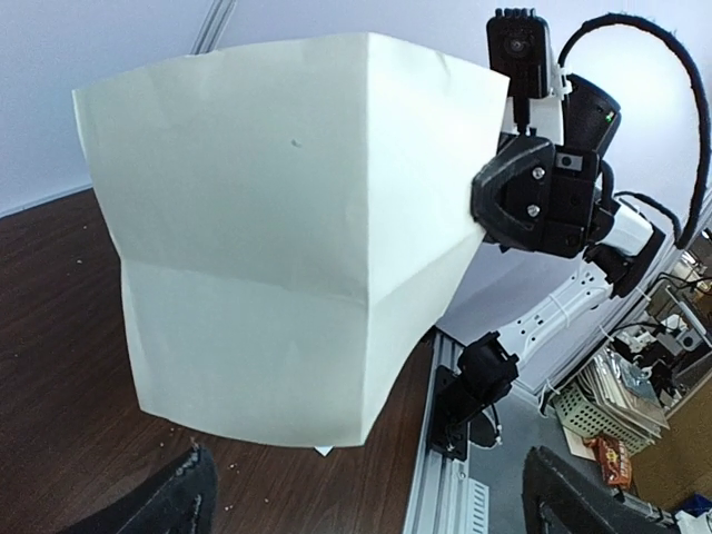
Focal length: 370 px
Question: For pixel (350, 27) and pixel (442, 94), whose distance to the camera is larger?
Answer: pixel (350, 27)

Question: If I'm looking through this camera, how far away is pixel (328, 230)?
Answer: 10.0 cm

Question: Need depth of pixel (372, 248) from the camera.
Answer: 10.2 cm

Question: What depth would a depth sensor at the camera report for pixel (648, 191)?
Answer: 55.8 cm

